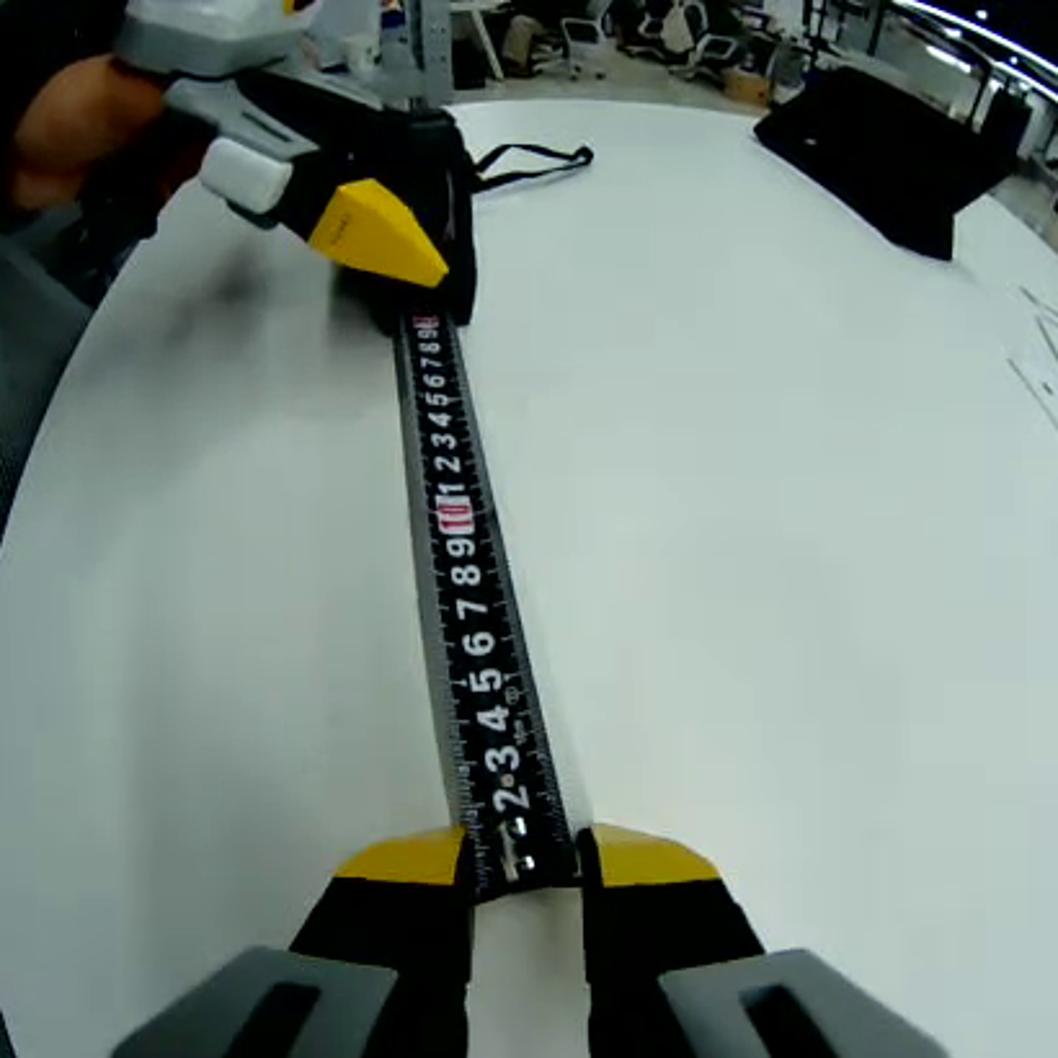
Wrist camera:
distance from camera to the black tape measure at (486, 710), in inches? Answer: ~5 inches.
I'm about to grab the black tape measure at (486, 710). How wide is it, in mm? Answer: ~24 millimetres.
